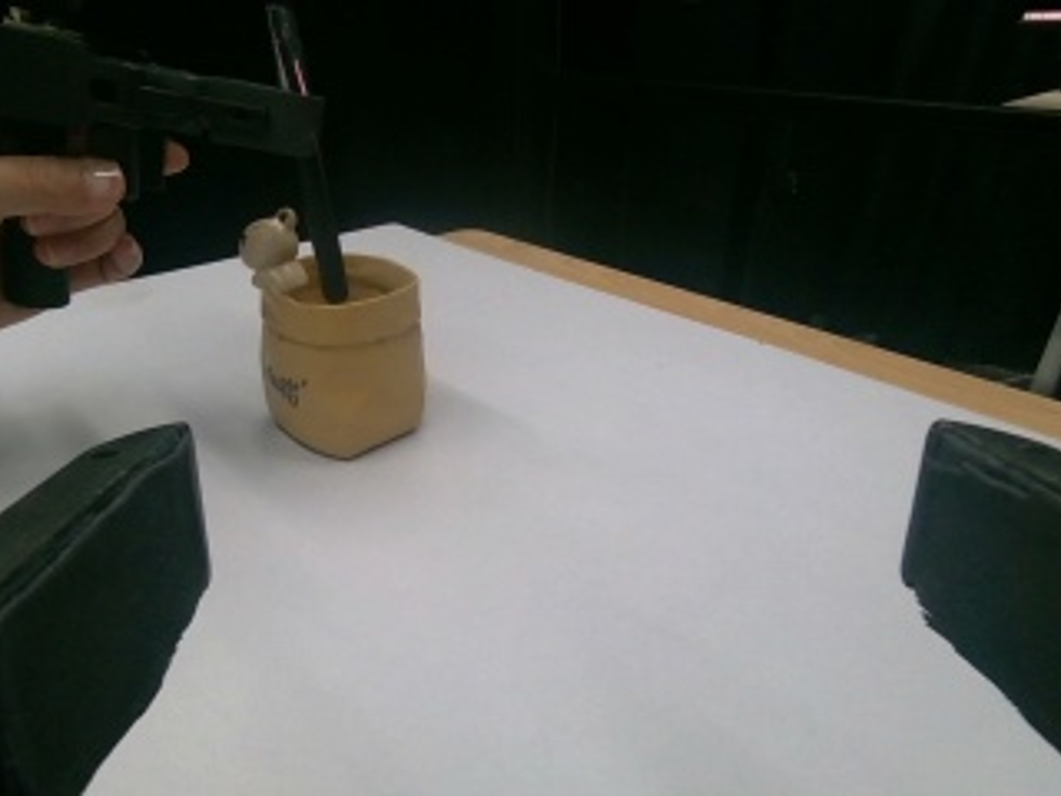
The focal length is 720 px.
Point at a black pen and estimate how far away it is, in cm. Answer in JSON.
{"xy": [313, 223], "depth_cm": 31.7}
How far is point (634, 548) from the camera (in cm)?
28.4
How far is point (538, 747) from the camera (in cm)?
20.5
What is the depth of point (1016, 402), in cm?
43.0
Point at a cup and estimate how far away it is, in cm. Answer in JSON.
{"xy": [343, 349], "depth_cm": 31.4}
